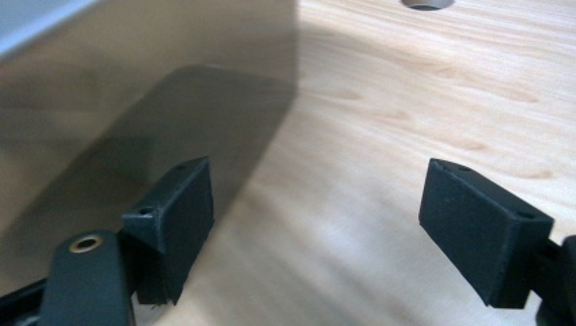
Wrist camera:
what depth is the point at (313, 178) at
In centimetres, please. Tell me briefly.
About 17.2 centimetres from the camera.
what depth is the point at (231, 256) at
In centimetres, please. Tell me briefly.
About 14.8 centimetres from the camera.
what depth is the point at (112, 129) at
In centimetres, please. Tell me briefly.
About 22.1 centimetres from the camera.
